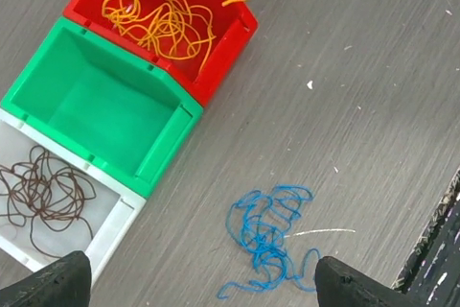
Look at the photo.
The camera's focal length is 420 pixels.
<question>To centre the red bin @ (80,12) in the photo, should the camera be panned left or right?</question>
<answer>Left</answer>
<question>Which side should I shove the white plastic bin @ (9,137) from, left or right, so it slides out of the frame across the closer side edge?</question>
<answer>Right</answer>
